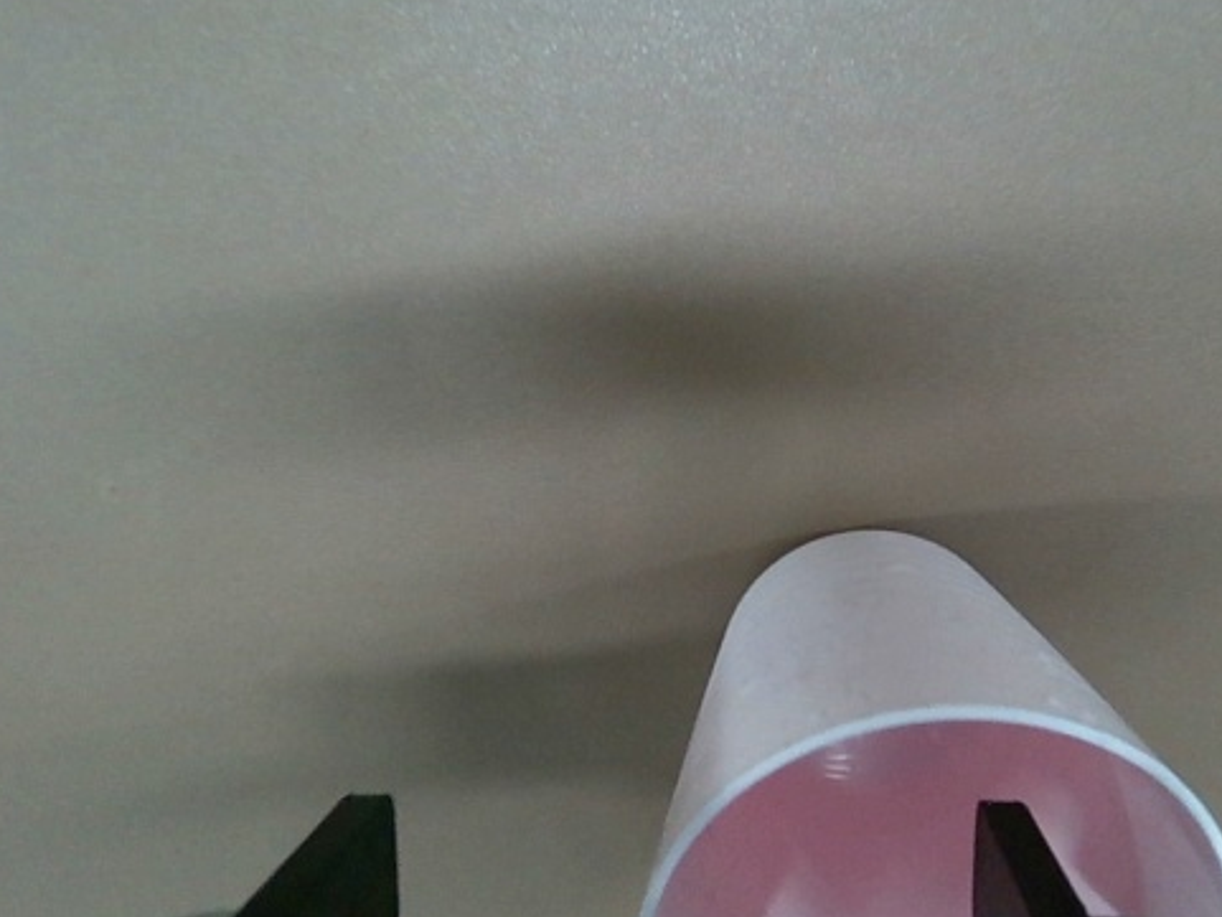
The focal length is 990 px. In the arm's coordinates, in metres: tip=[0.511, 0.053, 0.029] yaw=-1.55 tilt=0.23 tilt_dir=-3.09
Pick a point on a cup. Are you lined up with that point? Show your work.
Cup: pixel (882, 694)
Spot straight below the gripper: (690, 822)
Offset right in the image ≈ 0.027 m
Offset up in the image ≈ 0.043 m
Image right, in the arm's axes = (cos(yaw), sin(yaw)) = (cos(-1.55), sin(-1.55)) = (0.021, -1.000)
Image up, in the arm's axes = (-sin(yaw), cos(yaw)) = (1.000, 0.021)
Move = offset right · image right + offset up · image up = 0.027 · (0.021, -1.000) + 0.043 · (1.000, 0.021) = (0.044, -0.026) m
Target = tip + move = (0.511, 0.053) + (0.044, -0.026) = (0.555, 0.027) m
Distance to move = √(0.044² + (-0.026)²) = 0.051 m
Lined up (within 0.02 m)? 0.051 ≥ 0.02, so no
